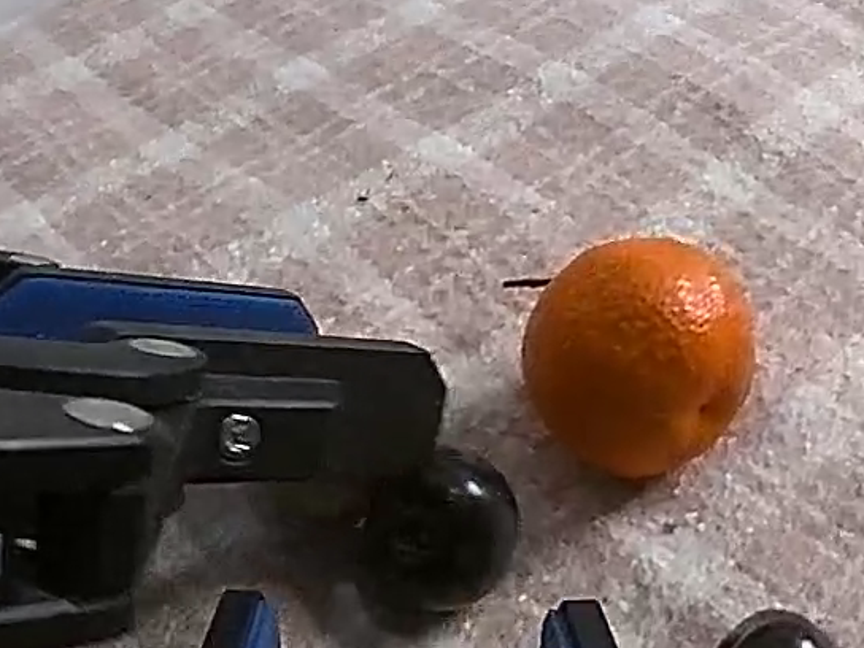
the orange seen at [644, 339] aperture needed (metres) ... 0.035
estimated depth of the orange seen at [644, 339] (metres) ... 0.139
